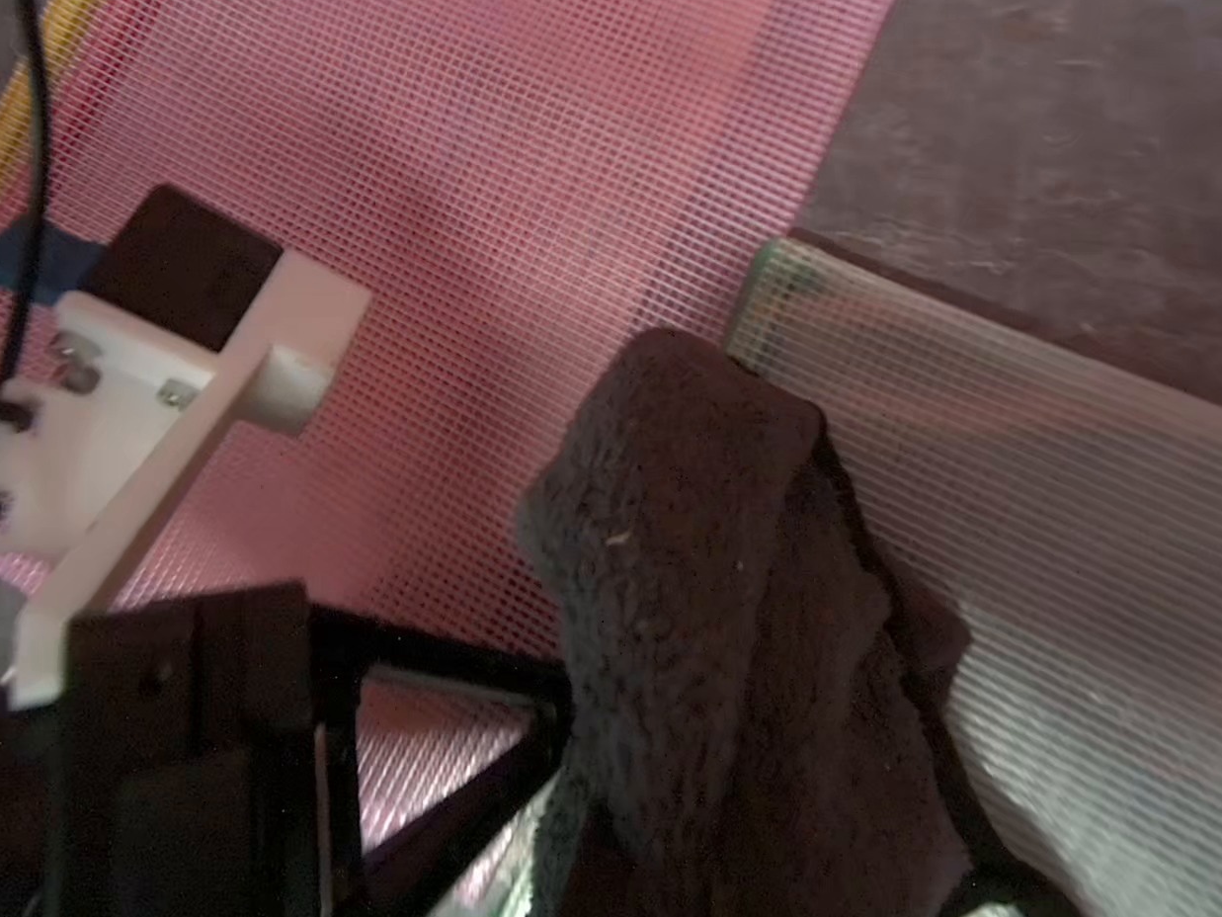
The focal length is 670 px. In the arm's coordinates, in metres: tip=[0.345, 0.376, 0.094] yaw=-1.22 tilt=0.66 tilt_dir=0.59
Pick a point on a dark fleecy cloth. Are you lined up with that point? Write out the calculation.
Dark fleecy cloth: pixel (747, 848)
Spot straight below the gripper: (683, 785)
Gap right in the picture ≈ 0.011 m
Gap up in the picture ≈ 0.001 m
Picture right, in the arm's axes = (cos(yaw), sin(yaw)) = (cos(-1.22), sin(-1.22)) = (0.344, -0.939)
Picture up, in the arm's axes = (-sin(yaw), cos(yaw)) = (0.939, 0.344)
Move = gap right · picture right + gap up · picture up = 0.011 · (0.344, -0.939) + 0.001 · (0.939, 0.344) = (0.005, -0.010) m
Goal = tip + move = (0.345, 0.376) + (0.005, -0.010) = (0.350, 0.366) m
Distance to move = √(0.005² + (-0.010)²) = 0.011 m
Lined up (within 0.02 m)? 0.011 < 0.02, so yes
